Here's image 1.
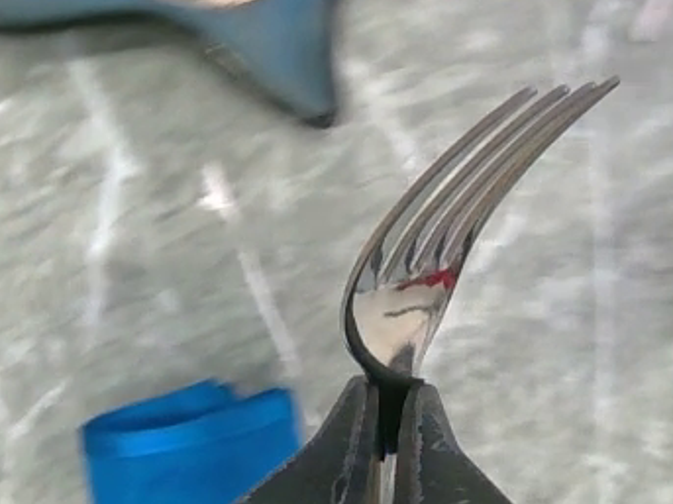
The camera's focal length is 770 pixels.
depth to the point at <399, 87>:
37.4 centimeters
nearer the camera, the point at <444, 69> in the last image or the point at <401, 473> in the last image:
the point at <401, 473> in the last image
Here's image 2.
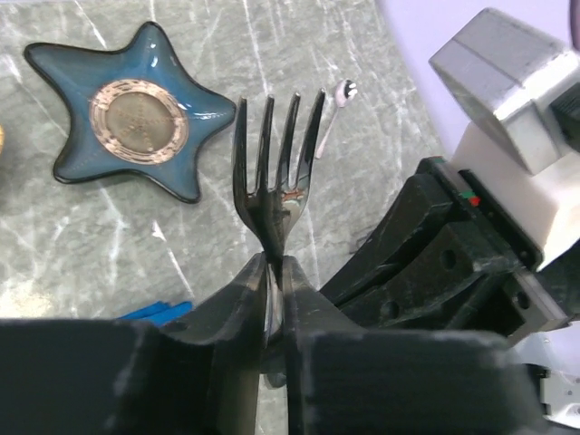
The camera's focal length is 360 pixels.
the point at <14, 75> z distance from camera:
36.2 centimeters
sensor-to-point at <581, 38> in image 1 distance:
42.1 centimeters
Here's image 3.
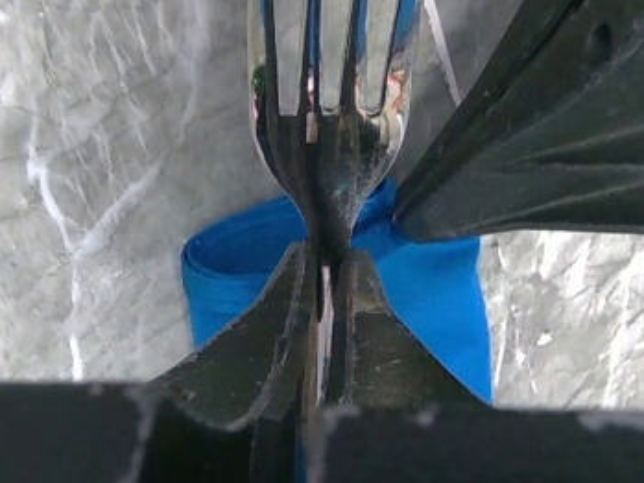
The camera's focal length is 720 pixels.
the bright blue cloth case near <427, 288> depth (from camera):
19.8 centimeters
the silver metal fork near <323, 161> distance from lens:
12.3 centimeters
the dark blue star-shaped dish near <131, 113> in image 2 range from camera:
40.6 centimeters
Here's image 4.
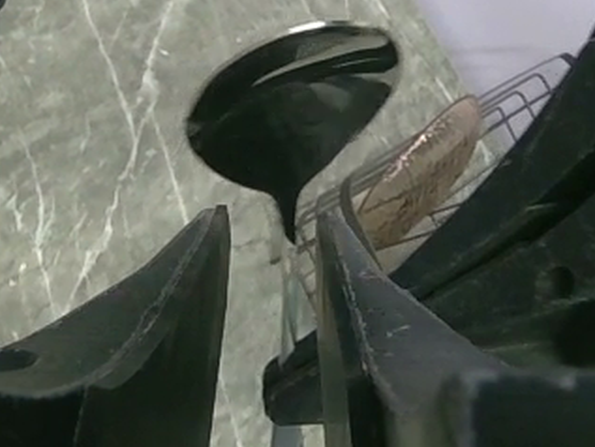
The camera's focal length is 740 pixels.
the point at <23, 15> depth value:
47.7 centimeters
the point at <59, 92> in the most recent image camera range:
47.9 centimeters
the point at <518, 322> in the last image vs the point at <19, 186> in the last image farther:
the point at <19, 186> in the last image
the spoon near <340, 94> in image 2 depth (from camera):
59.4 centimeters
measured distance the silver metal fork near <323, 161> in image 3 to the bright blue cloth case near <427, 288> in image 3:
8.5 centimeters
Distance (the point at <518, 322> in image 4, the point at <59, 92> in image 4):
38.7 centimeters
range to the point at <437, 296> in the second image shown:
13.2 centimeters
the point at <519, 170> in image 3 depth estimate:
16.3 centimeters
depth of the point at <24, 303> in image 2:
32.6 centimeters
